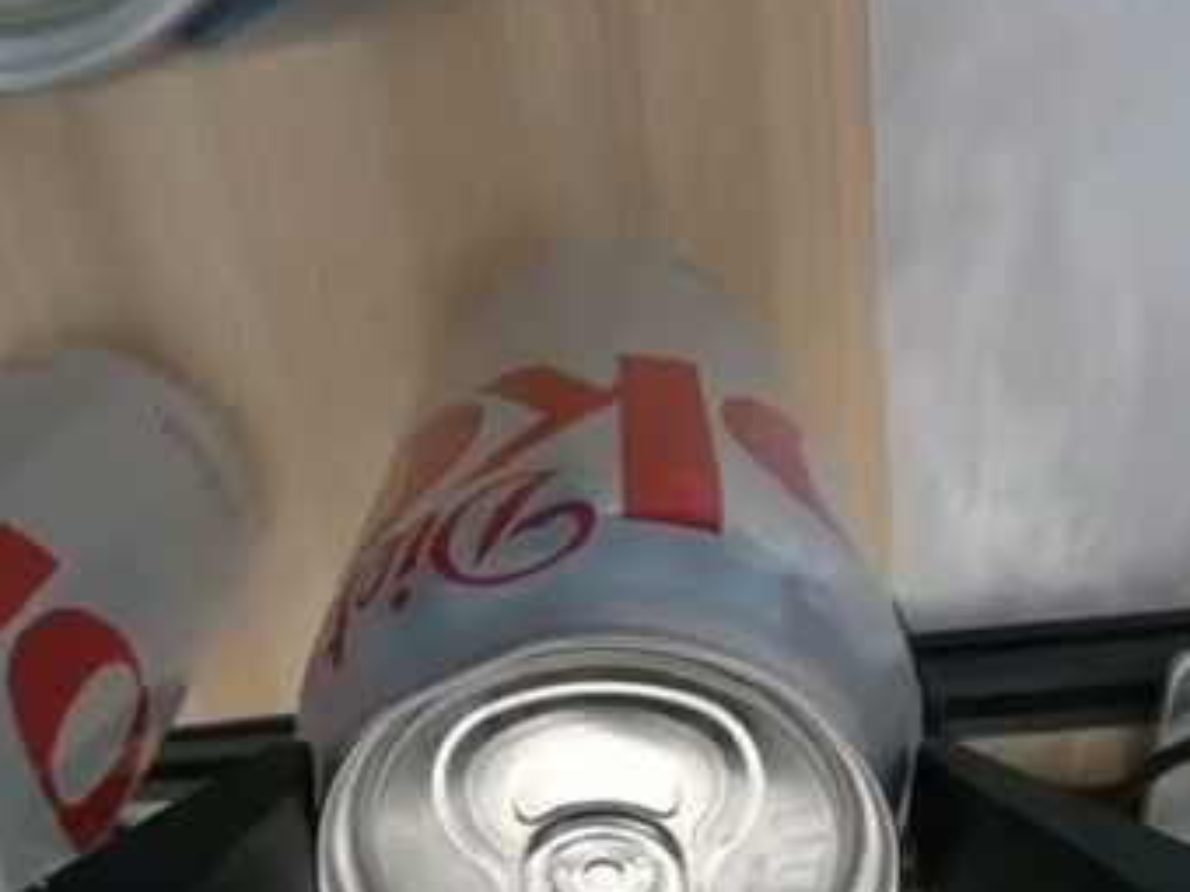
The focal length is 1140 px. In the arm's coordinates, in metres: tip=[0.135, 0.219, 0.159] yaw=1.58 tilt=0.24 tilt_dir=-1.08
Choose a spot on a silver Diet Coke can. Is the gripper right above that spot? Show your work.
Silver Diet Coke can: pixel (603, 659)
Going straight down, the gripper lands at: (616, 800)
Offset right in the image ≈ -0.001 m
Offset up in the image ≈ 0.021 m
Image right, in the arm's axes = (cos(yaw), sin(yaw)) = (cos(1.58), sin(1.58)) = (-0.009, 1.000)
Image up, in the arm's axes = (-sin(yaw), cos(yaw)) = (-1.000, -0.009)
Move = offset right × image right + offset up × image up = -0.001 × (-0.009, 1.000) + 0.021 × (-1.000, -0.009) = (-0.021, -0.001) m
Goal = tip + move = (0.135, 0.219) + (-0.021, -0.001) = (0.114, 0.218) m
Length of the move = √((-0.021)² + (-0.001)²) = 0.021 m
Lined up (within 0.02 m)? 0.021 ≥ 0.02, so no
